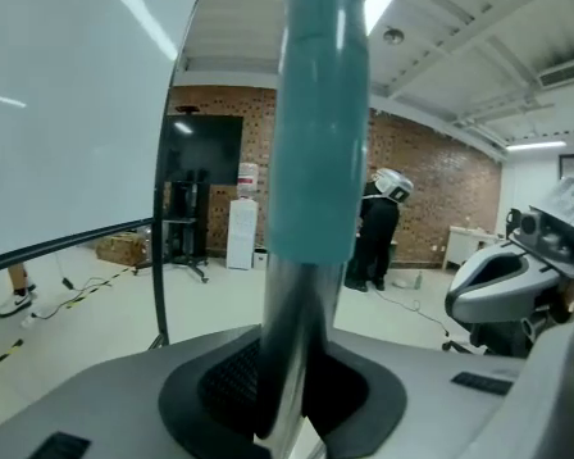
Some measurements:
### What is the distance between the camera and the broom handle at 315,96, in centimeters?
About 5.5 cm.

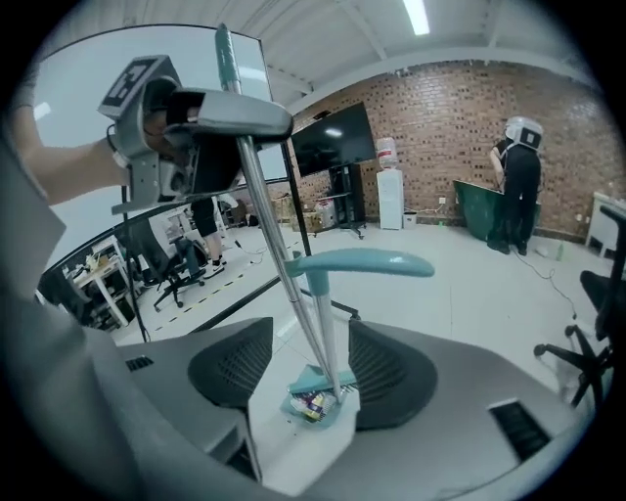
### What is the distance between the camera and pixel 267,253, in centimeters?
About 206.7 cm.

